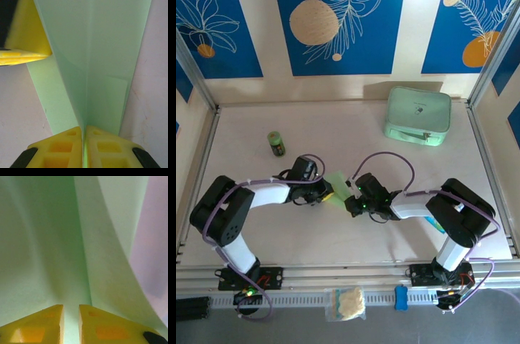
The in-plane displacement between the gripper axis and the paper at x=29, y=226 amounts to 1.6 cm left and 4.7 cm up.
